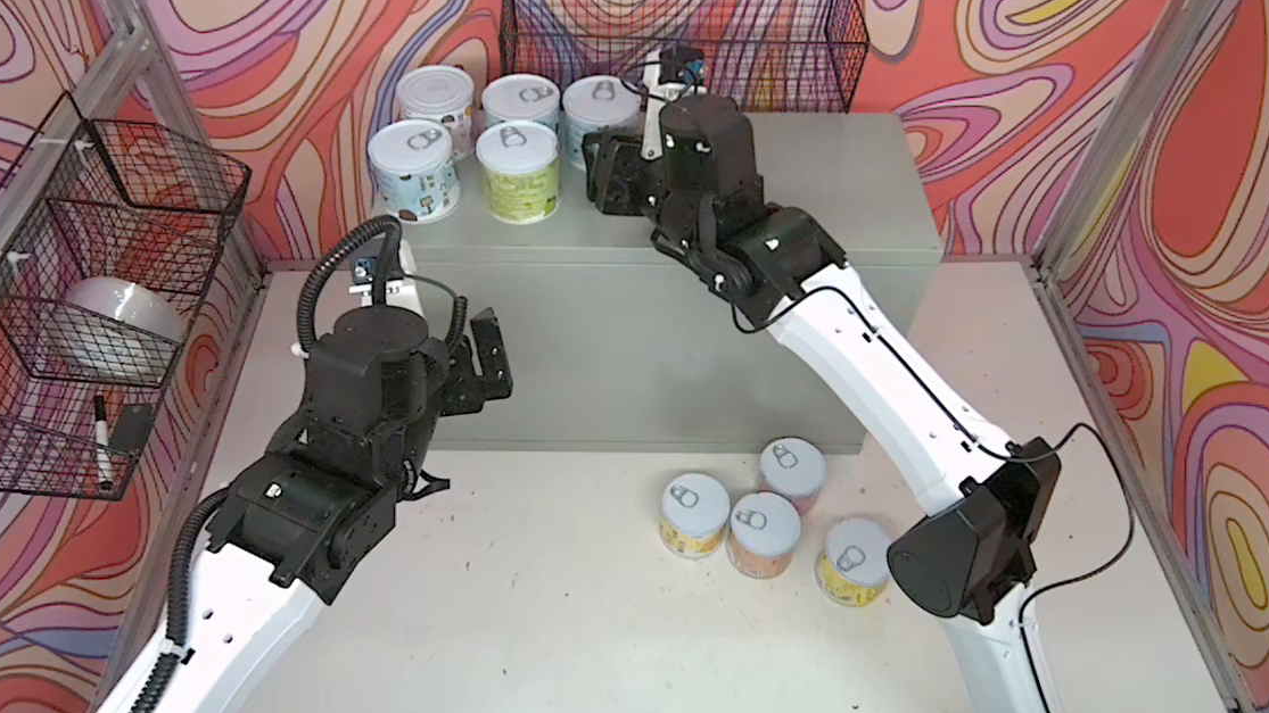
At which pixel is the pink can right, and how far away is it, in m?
(789, 465), 0.953 m
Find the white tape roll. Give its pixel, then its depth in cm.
(110, 324), 70.7 cm
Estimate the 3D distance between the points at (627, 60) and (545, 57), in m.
0.102
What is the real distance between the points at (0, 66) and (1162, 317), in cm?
128.5
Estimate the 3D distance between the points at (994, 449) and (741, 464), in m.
0.486
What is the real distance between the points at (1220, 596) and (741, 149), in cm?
80.1
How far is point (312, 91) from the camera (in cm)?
105.8
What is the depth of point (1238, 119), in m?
0.883
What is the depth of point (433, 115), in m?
0.800
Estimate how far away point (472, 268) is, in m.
0.801
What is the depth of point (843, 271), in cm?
60.3
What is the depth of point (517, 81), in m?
0.827
